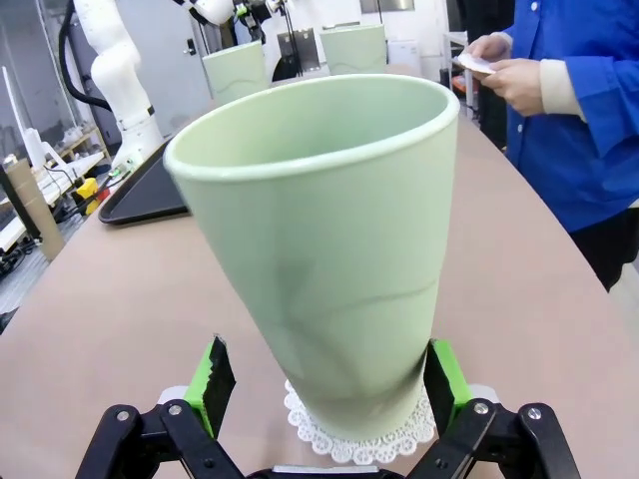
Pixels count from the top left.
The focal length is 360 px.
- Straight-line distance, point 591,447 to the lacy coaster at 360,454?
- Looks like 129 mm.
- What's the camera depth reading for point 236,42?
- Roughly 3391 mm.
- Find the depth of the lacy coaster at 360,454.
- The camera is 168 mm from the lacy coaster at 360,454.
- Is it more than 200 mm from the camera to point 147,249? (yes/no)
- yes
- Distance of point 219,88 from the lens?
- About 454 mm.
- Hey, which is nearer the camera, point 508,331 or point 168,28?
- Point 508,331, it seems.
